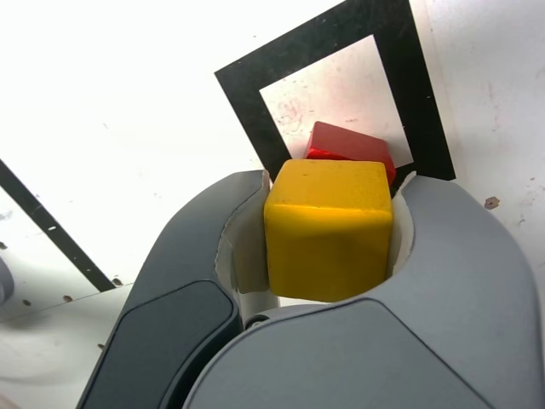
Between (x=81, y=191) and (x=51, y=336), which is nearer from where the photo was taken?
(x=81, y=191)

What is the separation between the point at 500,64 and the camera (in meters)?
0.152

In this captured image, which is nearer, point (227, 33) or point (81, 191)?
point (227, 33)

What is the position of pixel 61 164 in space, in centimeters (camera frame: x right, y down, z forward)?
(-14.1, -2.8, 22.4)

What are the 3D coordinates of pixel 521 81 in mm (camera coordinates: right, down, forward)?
(118, -58, 154)

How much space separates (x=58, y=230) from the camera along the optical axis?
0.842ft

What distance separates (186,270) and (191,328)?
0.016 meters

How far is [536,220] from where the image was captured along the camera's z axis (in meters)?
0.187

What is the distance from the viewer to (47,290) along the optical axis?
0.299 metres

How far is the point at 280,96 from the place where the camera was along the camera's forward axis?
0.177 metres

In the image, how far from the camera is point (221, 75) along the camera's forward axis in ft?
0.577

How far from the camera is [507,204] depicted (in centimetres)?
18.5

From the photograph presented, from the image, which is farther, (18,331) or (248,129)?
(18,331)

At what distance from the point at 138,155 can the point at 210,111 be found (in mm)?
59

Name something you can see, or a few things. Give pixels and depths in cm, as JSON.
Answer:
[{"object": "red cube", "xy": [352, 147], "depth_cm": 16.1}]

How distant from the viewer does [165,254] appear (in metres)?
0.083

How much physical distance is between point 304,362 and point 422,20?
0.517 ft

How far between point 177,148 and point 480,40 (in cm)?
16.6
